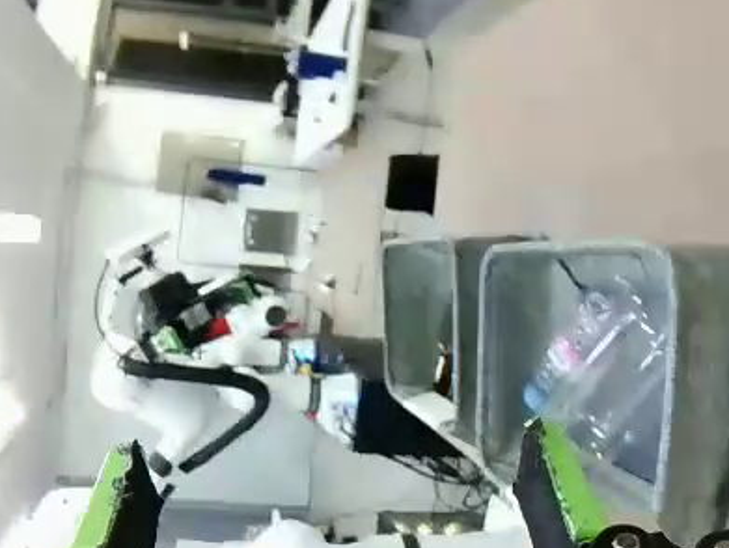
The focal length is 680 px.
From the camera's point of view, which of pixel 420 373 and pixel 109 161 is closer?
pixel 420 373

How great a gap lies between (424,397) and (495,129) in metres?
0.38

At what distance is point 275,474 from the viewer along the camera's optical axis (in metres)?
5.27

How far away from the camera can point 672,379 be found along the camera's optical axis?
37.1cm

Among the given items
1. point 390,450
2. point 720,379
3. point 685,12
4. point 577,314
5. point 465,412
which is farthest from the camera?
point 390,450

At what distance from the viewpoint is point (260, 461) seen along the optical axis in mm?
5241

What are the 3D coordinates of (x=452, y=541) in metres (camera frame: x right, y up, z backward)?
(0.131, -0.386, -0.928)

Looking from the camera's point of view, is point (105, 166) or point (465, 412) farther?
point (105, 166)

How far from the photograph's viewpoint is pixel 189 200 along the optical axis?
5295 millimetres

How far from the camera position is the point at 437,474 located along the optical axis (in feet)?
6.91

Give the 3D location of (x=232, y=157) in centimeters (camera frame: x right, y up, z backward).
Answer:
(-105.4, 93.9, -532.0)

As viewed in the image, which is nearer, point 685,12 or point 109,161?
point 685,12

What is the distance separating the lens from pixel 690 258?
0.38 m

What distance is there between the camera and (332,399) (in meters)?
2.02

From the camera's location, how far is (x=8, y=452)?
3.88 metres

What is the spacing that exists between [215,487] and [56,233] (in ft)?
7.86

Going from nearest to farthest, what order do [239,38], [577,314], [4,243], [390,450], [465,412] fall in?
[577,314], [465,412], [390,450], [4,243], [239,38]

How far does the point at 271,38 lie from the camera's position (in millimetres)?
4803

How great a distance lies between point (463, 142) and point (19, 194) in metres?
3.88

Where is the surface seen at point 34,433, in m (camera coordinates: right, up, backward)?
(-2.425, -1.179, -4.505)

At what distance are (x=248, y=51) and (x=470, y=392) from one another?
4802 millimetres

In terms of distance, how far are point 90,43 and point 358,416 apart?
3761 mm

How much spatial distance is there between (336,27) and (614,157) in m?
1.59
